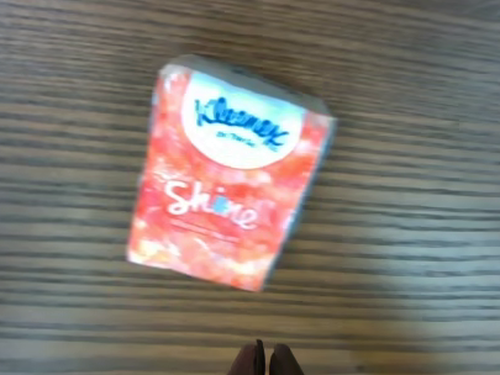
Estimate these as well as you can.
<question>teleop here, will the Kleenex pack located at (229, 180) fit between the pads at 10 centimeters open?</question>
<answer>yes</answer>
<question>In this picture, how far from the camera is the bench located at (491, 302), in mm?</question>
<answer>~206 millimeters</answer>
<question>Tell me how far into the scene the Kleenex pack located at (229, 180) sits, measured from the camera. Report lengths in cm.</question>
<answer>~13.2 centimeters</answer>
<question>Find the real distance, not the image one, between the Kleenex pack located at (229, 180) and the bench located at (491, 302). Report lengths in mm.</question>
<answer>~159 millimeters</answer>
